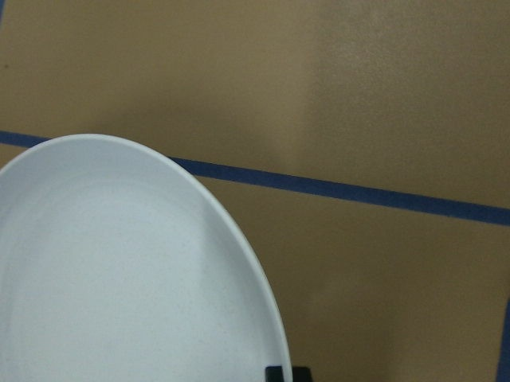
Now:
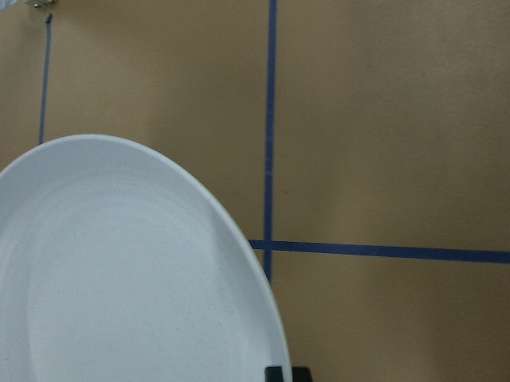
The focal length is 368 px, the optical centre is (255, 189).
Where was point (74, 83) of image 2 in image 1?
out of view
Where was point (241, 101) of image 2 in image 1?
out of view
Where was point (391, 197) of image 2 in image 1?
[119, 85]
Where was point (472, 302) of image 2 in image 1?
hidden
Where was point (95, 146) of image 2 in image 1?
moved
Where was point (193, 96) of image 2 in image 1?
out of view
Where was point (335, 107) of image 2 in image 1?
out of view
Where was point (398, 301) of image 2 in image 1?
hidden
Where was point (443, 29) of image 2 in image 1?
out of view
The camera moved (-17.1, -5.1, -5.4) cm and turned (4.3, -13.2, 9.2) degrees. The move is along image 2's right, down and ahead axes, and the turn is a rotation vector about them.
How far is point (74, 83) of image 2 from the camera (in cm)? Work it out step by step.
In image 1: out of view, so can't triangulate
Depth by eye ≈ 55.9 cm
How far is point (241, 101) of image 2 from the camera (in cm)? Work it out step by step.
In image 1: out of view, so can't triangulate
Depth by eye ≈ 42.5 cm
